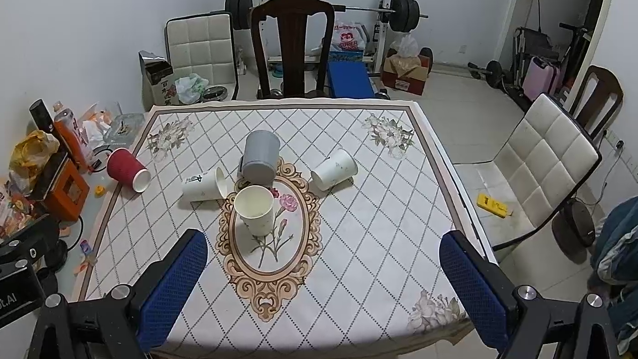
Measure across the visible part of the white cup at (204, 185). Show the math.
Physical size ≈ 6.0 cm
Opposite edges: (200, 174), (211, 200)
Apparent size = √((211 - 200)² + (200 - 174)²) = 28 px
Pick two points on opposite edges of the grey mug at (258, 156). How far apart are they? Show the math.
Physical size ≈ 8.4 cm
Opposite edges: (243, 153), (279, 162)
Apparent size = √((279 - 243)² + (162 - 153)²) = 37 px
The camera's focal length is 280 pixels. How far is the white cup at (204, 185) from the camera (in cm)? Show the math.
Distance from the camera = focal length · physical size / apparent size = 280 · 6.0 / 28 = 60.0 cm
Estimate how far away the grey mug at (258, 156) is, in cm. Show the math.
Distance from the camera = focal length · physical size / apparent size = 280 · 8.4 / 37 = 63.6 cm
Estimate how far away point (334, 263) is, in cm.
51.5
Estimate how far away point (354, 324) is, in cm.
42.5
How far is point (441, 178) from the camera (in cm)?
68.5
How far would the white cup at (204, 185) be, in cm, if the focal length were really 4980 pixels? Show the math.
Distance from the camera = focal length · physical size / apparent size = 4980 · 6.0 / 28 = 1067.1 cm
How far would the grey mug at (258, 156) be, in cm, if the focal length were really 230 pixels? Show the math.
Distance from the camera = focal length · physical size / apparent size = 230 · 8.4 / 37 = 52.2 cm
